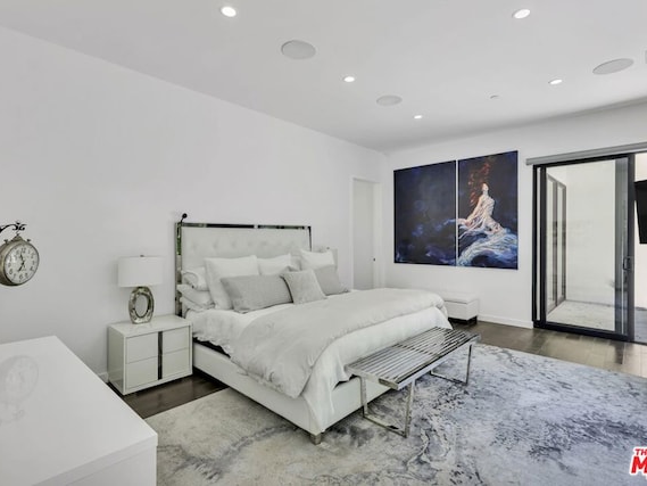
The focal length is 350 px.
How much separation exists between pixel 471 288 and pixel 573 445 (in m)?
3.31

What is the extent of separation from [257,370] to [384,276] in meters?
4.31

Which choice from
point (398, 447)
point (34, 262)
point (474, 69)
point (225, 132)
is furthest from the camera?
point (225, 132)

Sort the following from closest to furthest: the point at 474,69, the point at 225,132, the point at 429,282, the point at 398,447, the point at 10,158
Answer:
the point at 398,447, the point at 10,158, the point at 474,69, the point at 225,132, the point at 429,282

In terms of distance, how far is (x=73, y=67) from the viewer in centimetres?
284

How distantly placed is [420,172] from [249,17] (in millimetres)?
4099

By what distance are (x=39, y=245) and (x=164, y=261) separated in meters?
0.98

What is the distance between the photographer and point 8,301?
2553 millimetres

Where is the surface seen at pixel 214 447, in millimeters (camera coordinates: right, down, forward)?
(-664, 1245, 2104)

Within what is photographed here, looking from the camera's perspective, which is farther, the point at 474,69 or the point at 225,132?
the point at 225,132

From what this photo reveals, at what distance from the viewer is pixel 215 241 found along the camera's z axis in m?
3.76

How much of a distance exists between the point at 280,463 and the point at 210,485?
1.24 ft

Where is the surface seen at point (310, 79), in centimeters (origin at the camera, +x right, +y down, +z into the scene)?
(-12, -157, 332)

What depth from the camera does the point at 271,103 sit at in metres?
3.93

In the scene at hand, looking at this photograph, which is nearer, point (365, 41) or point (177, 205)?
point (365, 41)

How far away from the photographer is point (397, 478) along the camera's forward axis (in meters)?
1.85

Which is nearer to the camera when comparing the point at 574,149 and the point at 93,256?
the point at 93,256

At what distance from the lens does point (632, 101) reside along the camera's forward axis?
13.0ft

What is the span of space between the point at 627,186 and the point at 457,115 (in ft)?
7.08

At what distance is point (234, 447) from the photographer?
6.89ft

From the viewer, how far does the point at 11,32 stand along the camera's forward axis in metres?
2.58

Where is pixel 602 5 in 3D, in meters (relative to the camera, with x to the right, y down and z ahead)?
(1.81, -1.54, 2.27)

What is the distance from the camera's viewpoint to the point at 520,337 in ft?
14.4
